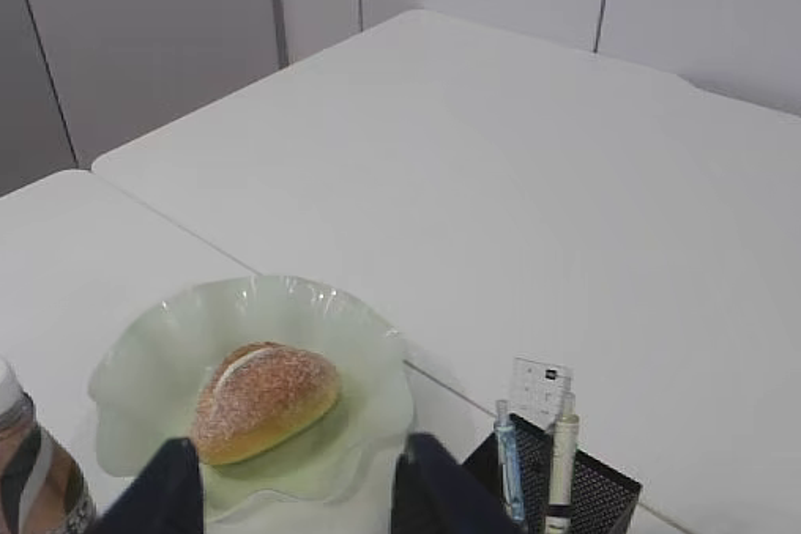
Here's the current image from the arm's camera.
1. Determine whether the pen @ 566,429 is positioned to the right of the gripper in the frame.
yes
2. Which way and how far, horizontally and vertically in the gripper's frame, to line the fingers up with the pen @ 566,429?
right by 13.3 cm, down by 13.7 cm
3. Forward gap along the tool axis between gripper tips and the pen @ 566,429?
~20.6 cm
